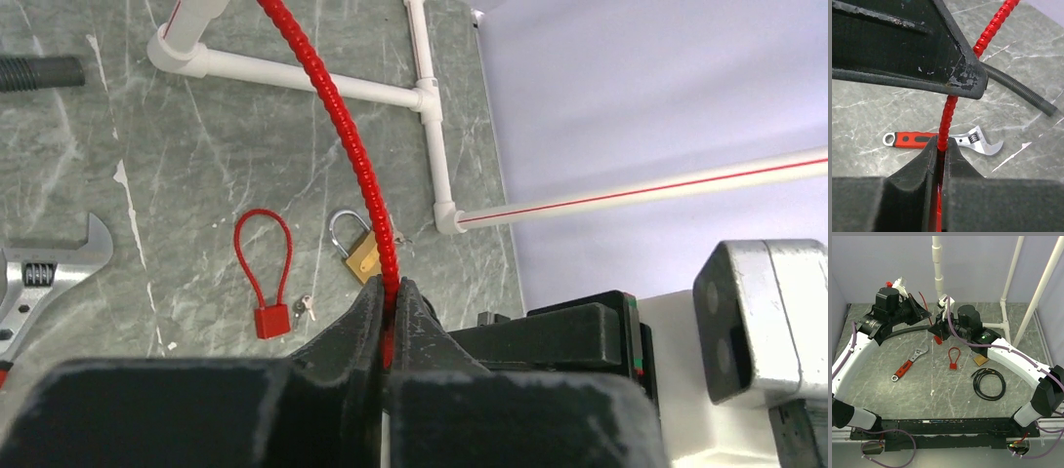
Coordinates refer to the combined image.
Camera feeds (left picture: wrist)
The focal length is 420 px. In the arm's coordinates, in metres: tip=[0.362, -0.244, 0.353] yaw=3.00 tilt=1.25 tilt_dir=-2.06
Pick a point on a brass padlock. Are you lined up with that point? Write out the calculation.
Brass padlock: pixel (360, 255)
Where the gripper would land if it went straight down: (148, 308)
Offset right in the picture ≈ 0.222 m
Offset up in the picture ≈ 0.076 m
Picture right, in the arm's axes = (cos(yaw), sin(yaw)) = (cos(3.00), sin(3.00)) = (-0.990, 0.141)
Picture up, in the arm's axes = (-sin(yaw), cos(yaw)) = (-0.141, -0.990)
Move = offset right × picture right + offset up × picture up = 0.222 × (-0.990, 0.141) + 0.076 × (-0.141, -0.990) = (-0.230, -0.044) m
Target = tip + move = (0.362, -0.244) + (-0.230, -0.044) = (0.132, -0.288) m
Distance to move = √((-0.230)² + (-0.044)²) = 0.234 m
Lined up (within 0.02 m)? 0.234 ≥ 0.02, so no
